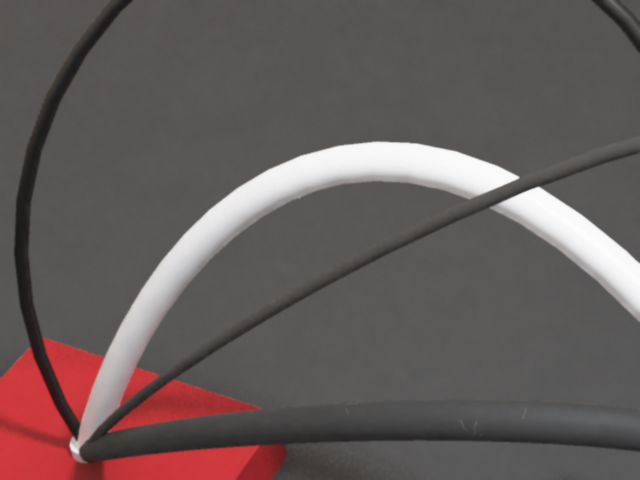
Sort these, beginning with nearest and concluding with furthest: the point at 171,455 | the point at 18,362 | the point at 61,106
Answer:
the point at 171,455
the point at 18,362
the point at 61,106

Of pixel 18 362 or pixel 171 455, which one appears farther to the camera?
pixel 18 362

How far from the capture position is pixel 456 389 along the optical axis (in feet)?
2.03

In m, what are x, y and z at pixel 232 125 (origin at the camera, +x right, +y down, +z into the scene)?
(-0.048, -0.063, 0.790)

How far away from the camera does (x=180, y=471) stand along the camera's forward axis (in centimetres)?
55.4

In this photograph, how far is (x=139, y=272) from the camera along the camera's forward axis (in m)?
0.70

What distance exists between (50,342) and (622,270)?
29.4 cm

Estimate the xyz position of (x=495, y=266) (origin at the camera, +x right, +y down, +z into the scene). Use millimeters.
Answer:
(83, 13, 681)

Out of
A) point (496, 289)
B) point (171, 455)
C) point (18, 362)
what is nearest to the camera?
point (171, 455)

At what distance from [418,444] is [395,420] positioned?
24.5 cm

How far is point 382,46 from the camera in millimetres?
844

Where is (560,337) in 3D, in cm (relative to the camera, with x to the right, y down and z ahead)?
(10.7, 4.3, 64.0)

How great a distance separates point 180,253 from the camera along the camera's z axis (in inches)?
18.36

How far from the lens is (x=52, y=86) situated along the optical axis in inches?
17.10

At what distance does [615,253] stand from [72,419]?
237mm

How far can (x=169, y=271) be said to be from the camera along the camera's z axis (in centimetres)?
47.2

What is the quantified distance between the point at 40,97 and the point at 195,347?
241 millimetres

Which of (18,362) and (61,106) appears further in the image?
(61,106)

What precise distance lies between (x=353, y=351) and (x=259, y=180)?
21.3 centimetres

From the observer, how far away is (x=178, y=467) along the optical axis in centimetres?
55.6

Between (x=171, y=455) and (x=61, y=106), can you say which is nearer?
(x=171, y=455)

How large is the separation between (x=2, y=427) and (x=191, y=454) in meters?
0.08

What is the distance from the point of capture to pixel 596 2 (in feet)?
1.20
